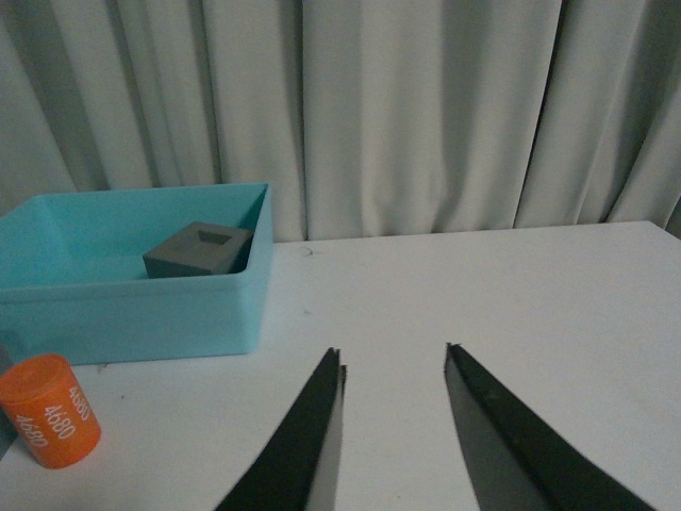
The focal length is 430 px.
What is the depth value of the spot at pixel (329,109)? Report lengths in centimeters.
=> 52.7
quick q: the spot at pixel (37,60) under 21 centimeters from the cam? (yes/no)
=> no
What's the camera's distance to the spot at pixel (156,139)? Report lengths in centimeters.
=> 55.0
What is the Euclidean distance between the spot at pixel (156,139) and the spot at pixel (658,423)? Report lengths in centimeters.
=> 62.0
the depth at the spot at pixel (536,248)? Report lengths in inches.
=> 24.0
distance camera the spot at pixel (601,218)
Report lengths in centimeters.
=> 67.1
